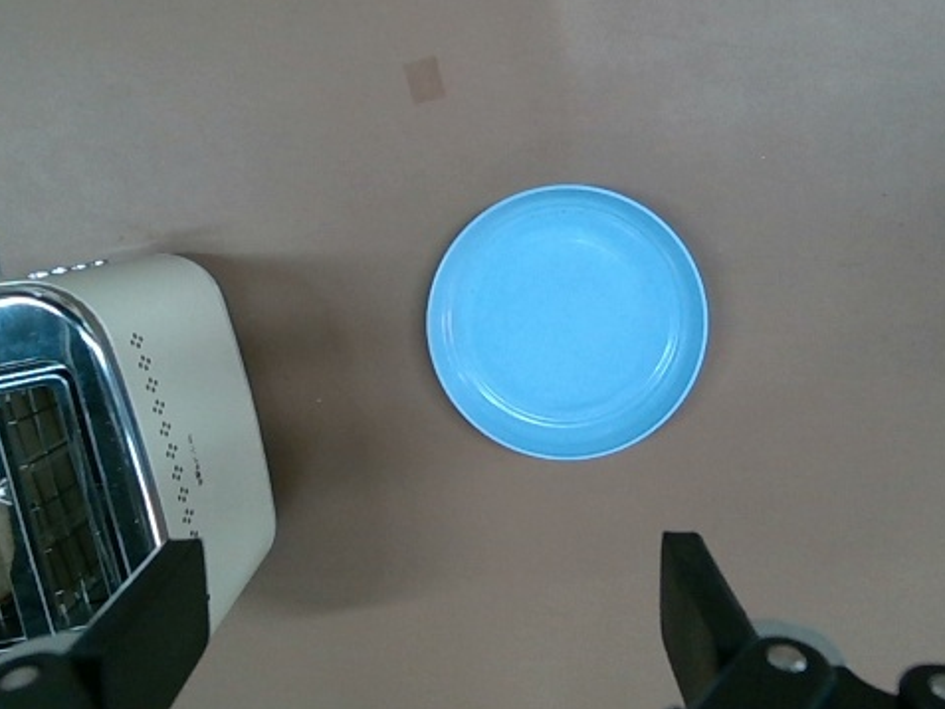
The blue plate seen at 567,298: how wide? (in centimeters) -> Best guess: 19.7 cm.
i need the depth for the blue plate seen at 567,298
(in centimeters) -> It's about 55.7 cm away.
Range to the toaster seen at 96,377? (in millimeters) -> Roughly 395 mm.
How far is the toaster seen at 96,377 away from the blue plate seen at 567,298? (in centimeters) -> approx 30.9 cm
